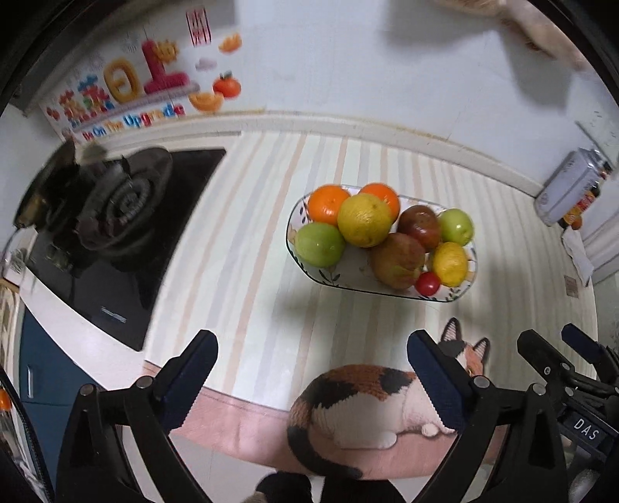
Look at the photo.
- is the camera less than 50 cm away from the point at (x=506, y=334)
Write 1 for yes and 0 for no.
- 1
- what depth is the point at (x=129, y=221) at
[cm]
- 32.9 cm
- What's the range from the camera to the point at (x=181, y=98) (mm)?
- 366 mm
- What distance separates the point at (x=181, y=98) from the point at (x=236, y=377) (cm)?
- 54.6 cm
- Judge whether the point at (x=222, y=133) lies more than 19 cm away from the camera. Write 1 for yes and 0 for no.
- 1
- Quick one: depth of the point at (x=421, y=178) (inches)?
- 15.1 in
